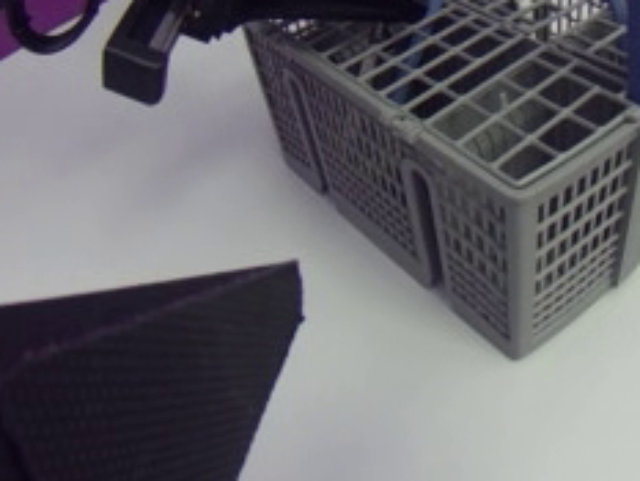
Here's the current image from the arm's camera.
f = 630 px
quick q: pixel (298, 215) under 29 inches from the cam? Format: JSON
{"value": true}

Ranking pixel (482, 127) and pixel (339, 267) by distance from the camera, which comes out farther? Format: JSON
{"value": "pixel (339, 267)"}

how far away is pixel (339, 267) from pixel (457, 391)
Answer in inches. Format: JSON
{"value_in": 3.9}

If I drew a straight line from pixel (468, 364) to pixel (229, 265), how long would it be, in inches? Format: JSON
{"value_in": 5.9}

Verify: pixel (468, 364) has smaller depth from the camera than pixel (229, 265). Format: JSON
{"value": true}

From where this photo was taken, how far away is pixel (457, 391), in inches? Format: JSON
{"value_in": 11.0}

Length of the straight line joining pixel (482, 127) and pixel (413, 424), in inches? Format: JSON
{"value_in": 5.5}

